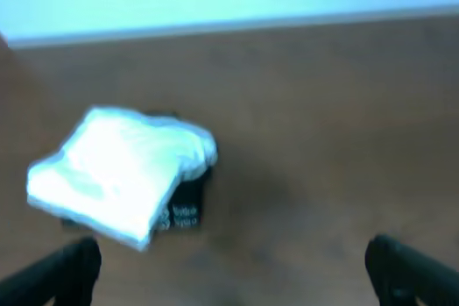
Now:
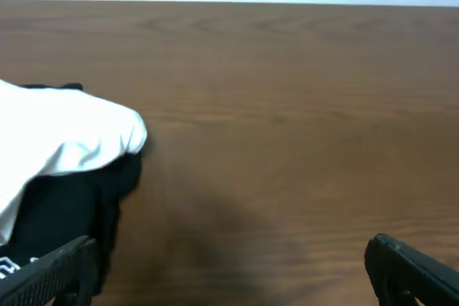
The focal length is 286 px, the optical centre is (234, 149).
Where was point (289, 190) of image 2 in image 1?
[297, 185]
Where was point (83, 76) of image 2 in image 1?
[175, 105]
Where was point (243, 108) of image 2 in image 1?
[275, 128]
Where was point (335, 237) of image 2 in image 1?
[320, 213]
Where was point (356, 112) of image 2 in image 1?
[352, 131]
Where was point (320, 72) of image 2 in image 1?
[333, 96]
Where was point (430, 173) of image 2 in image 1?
[392, 177]
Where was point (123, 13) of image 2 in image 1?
[193, 46]
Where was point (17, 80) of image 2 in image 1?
[139, 109]
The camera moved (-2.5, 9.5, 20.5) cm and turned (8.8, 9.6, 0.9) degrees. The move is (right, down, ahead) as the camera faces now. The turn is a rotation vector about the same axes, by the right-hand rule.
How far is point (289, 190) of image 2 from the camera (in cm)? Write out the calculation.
Same point in image 1: (297, 185)
Lens distortion: small
Corrected for the turn = (297, 185) rotated by (-8.8, -9.6, -0.9) degrees = (250, 229)
Shift in x = 250 - 289 = -39 px
Pixels from centre = 250 - 234 = 16 px
Depth = (focal length * move right - pixels from centre * move ahead) / shift = (286 * (-2.5) - 16 * 20.5) / (-39) = (-715 - 328) / (-39) = -1043 / (-39) = 26.7 cm
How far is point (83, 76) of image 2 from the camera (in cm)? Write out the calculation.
Same point in image 1: (175, 105)
Lens distortion: small
Corrected for the turn = (175, 105) rotated by (-8.8, -9.6, -0.9) degrees = (123, 150)
Shift in y = 150 - 76 = 74 px
Pixels from centre = 150 - 149 = 1 px
Depth = (focal length * move down - pixels from centre * move ahead) / shift = (286 * 9.5 - 1 * 20.5) / 74 = (2717 - 20.5) / 74 = 2696.5 / 74 = 36.4 cm
